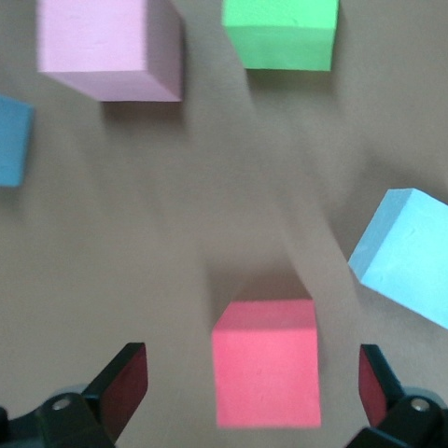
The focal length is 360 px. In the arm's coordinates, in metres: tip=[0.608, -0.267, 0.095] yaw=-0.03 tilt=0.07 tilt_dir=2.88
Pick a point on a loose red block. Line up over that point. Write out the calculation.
Loose red block: at (264, 361)
Where the gripper would land: (263, 330)
Error right in the picture ≈ 0.001 m
Error up in the picture ≈ -0.018 m
Picture right, in the arm's axes = (cos(yaw), sin(yaw)) = (cos(-0.03), sin(-0.03)) = (1.000, -0.030)
Picture up, in the arm's axes = (-sin(yaw), cos(yaw)) = (0.030, 1.000)
Move = error right × picture right + error up × picture up = 0.001 × (1.000, -0.030) + (-0.018) × (0.030, 1.000) = (0.000, -0.018) m
New position = tip + move = (0.608, -0.267) + (0.000, -0.018) = (0.608, -0.285) m
Length of the move = √(0.000² + (-0.018)²) = 0.018 m
Lined up already (within 0.02 m)? 0.018 < 0.02, so yes
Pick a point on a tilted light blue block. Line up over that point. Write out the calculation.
Tilted light blue block: at (430, 257)
Where the gripper would land: (263, 330)
Error right in the picture ≈ 0.092 m
Error up in the picture ≈ 0.043 m
Picture right, in the arm's axes = (cos(yaw), sin(yaw)) = (cos(-0.03), sin(-0.03)) = (1.000, -0.030)
Picture up, in the arm's axes = (-sin(yaw), cos(yaw)) = (0.030, 1.000)
Move = error right × picture right + error up × picture up = 0.092 × (1.000, -0.030) + 0.043 × (0.030, 1.000) = (0.093, 0.040) m
New position = tip + move = (0.608, -0.267) + (0.093, 0.040) = (0.701, -0.227) m
Length of the move = √(0.093² + 0.040²) = 0.101 m
Lined up already (within 0.02 m)? 0.101 ≥ 0.02, so no
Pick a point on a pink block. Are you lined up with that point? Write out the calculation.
Pink block: at (110, 46)
Where the gripper would land: (263, 330)
Error right in the picture ≈ -0.083 m
Error up in the picture ≈ 0.162 m
Picture right, in the arm's axes = (cos(yaw), sin(yaw)) = (cos(-0.03), sin(-0.03)) = (1.000, -0.030)
Picture up, in the arm's axes = (-sin(yaw), cos(yaw)) = (0.030, 1.000)
Move = error right × picture right + error up × picture up = -0.083 × (1.000, -0.030) + 0.162 × (0.030, 1.000) = (-0.078, 0.164) m
New position = tip + move = (0.608, -0.267) + (-0.078, 0.164) = (0.530, -0.103) m
Length of the move = √((-0.078)² + 0.164²) = 0.182 m
Lined up (within 0.02 m)? 0.182 ≥ 0.02, so no
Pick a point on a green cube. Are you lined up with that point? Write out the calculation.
Green cube: at (280, 33)
Where the gripper would land: (263, 330)
Error right in the picture ≈ 0.013 m
Error up in the picture ≈ 0.165 m
Picture right, in the arm's axes = (cos(yaw), sin(yaw)) = (cos(-0.03), sin(-0.03)) = (1.000, -0.030)
Picture up, in the arm's axes = (-sin(yaw), cos(yaw)) = (0.030, 1.000)
Move = error right × picture right + error up × picture up = 0.013 × (1.000, -0.030) + 0.165 × (0.030, 1.000) = (0.018, 0.165) m
New position = tip + move = (0.608, -0.267) + (0.018, 0.165) = (0.626, -0.102) m
Length of the move = √(0.018² + 0.165²) = 0.166 m
Lined up (within 0.02 m)? 0.166 ≥ 0.02, so no
